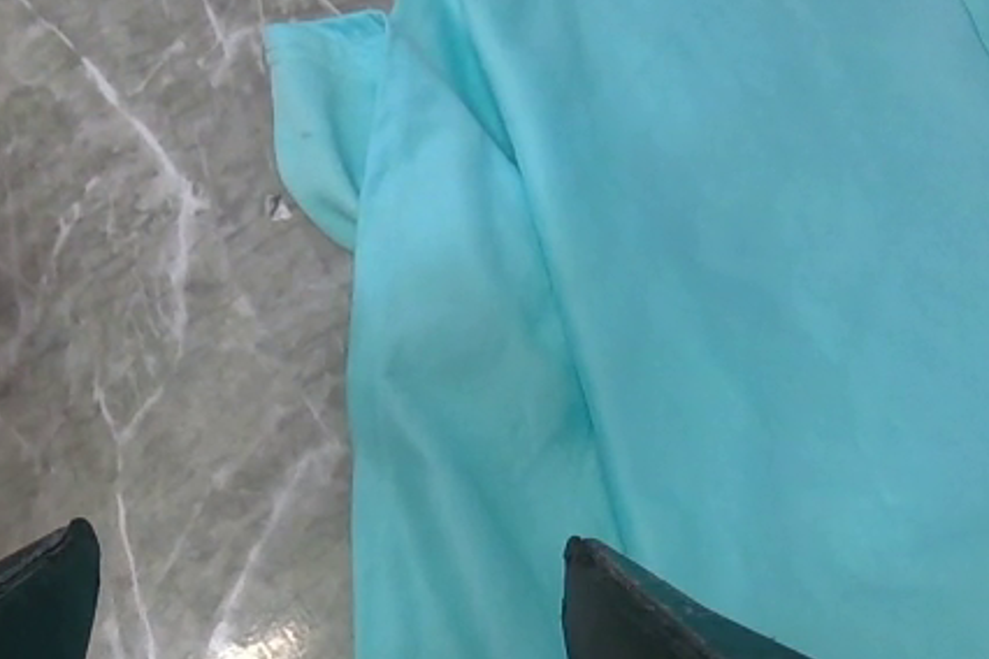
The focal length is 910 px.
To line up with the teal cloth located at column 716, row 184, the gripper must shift right.
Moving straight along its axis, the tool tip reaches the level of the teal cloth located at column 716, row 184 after 25.8 cm.
